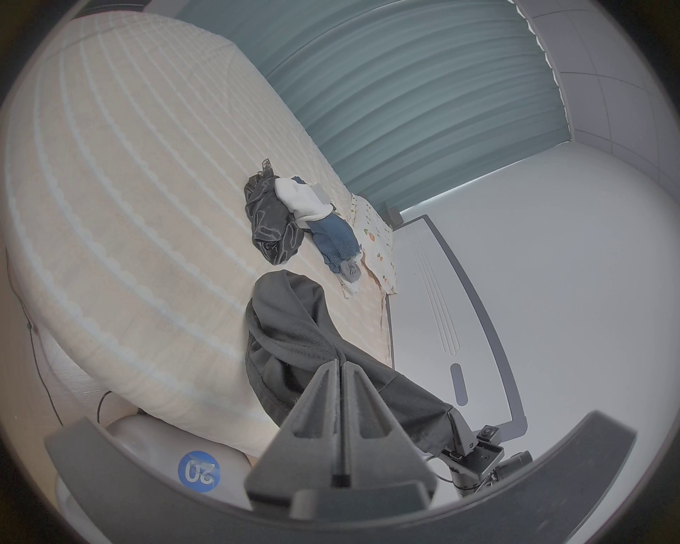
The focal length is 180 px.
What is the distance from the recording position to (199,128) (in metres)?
0.31

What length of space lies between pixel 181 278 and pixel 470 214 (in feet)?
4.94

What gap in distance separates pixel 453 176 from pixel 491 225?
796 mm

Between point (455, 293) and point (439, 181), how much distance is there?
125.3 cm

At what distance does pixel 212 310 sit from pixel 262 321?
0.10 metres

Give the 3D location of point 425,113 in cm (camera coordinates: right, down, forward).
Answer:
(69.9, -127.9, 110.7)

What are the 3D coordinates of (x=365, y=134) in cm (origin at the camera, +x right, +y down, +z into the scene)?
(21.8, -113.9, 129.8)

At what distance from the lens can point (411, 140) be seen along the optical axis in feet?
4.21

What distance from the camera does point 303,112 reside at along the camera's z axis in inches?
47.61

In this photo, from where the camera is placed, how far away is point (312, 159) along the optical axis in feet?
2.99

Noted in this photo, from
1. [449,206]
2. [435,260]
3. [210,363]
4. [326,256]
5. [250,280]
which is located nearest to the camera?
[210,363]

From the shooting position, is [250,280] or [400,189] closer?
[250,280]

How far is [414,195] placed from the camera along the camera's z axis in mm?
1622

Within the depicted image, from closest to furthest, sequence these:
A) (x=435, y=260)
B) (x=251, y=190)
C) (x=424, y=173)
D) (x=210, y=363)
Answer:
(x=210, y=363)
(x=251, y=190)
(x=435, y=260)
(x=424, y=173)

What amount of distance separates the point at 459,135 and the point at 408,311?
1559 mm

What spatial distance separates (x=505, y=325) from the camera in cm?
53.8

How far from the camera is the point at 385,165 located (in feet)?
4.81

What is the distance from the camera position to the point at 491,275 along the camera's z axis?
717 mm

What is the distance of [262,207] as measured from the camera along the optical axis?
391mm

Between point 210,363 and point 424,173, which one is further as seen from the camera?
point 424,173

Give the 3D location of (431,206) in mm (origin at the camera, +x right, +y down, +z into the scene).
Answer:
(811, -575, 1471)

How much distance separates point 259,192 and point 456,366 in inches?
32.63
